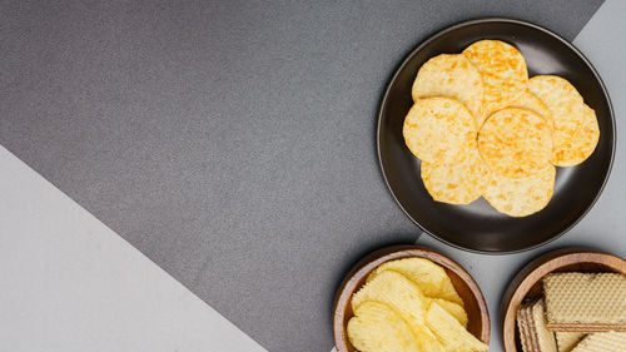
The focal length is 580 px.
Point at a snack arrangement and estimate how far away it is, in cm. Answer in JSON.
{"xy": [495, 128], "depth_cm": 48.2}
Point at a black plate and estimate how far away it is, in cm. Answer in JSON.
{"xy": [480, 212], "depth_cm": 51.3}
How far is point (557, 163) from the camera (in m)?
0.492
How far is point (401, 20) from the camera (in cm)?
52.8
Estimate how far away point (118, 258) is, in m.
0.555
